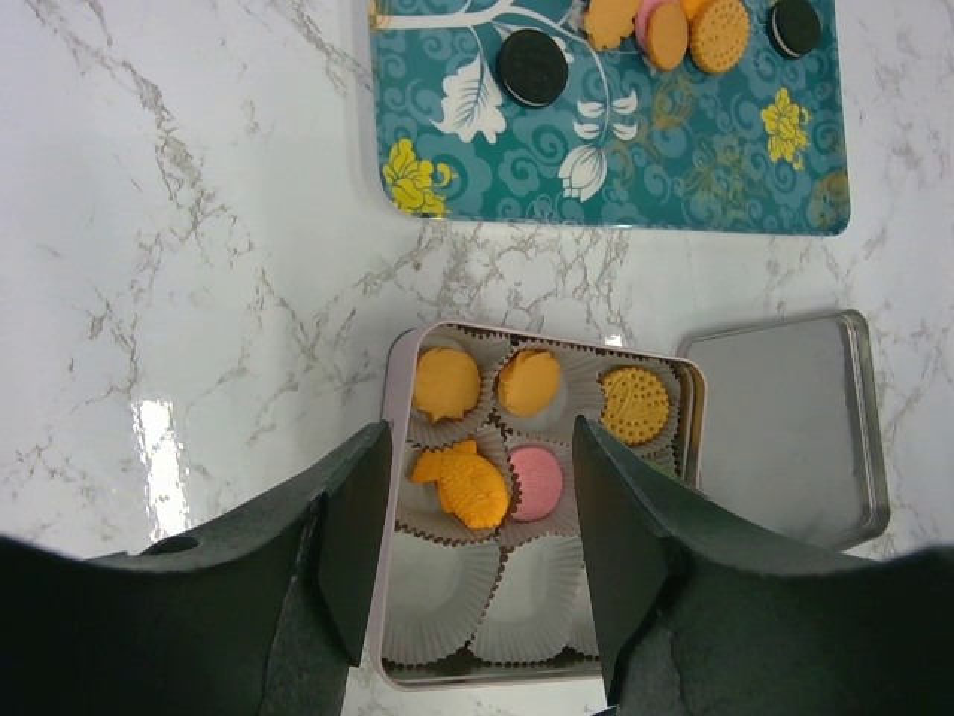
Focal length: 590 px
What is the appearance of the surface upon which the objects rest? The objects rest on a white surface with grey, marble-like veining.
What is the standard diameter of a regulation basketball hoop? A regulation basketball hoop has an inside diameter of 18 inches, which is approximately 46 centimetres.
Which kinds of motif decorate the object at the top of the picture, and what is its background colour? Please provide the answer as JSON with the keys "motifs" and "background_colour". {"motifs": ["flowers", "leaves", "branches", "swirls"], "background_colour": "teal"}
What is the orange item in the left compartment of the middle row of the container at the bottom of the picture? It is a fish-shaped item, resembling a biscuit or a toy biscuit.
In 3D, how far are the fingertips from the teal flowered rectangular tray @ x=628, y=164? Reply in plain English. Looks like 30.8 cm.
